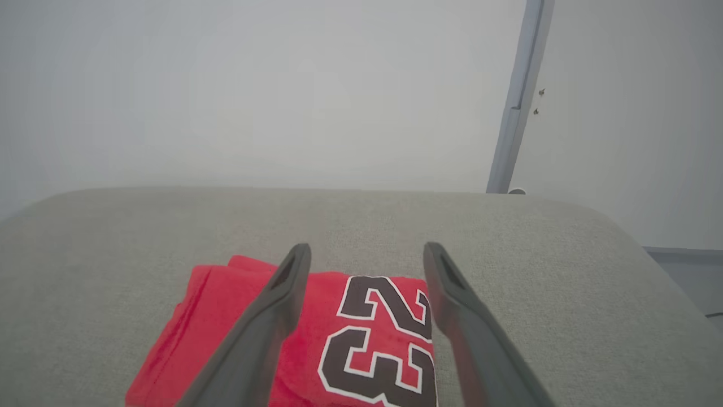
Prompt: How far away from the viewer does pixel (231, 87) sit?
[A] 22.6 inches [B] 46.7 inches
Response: A

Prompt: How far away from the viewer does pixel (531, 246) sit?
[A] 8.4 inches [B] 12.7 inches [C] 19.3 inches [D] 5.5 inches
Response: B

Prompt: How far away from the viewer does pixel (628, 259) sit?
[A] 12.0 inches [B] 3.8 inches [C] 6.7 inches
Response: A

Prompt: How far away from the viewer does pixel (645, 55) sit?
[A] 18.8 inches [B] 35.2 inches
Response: A

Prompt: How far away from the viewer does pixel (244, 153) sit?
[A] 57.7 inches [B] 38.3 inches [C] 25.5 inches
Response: C

